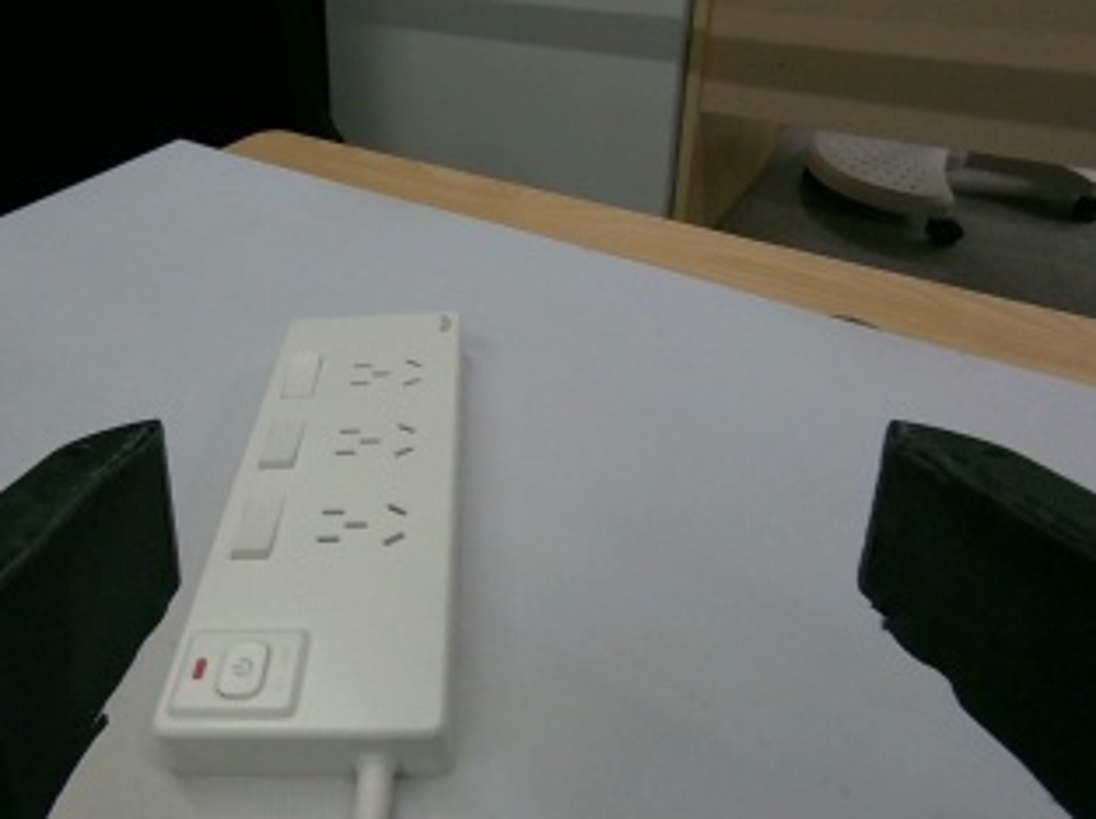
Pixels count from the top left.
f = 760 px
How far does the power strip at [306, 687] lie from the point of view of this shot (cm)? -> around 22.3 centimeters
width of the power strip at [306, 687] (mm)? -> around 84 millimeters
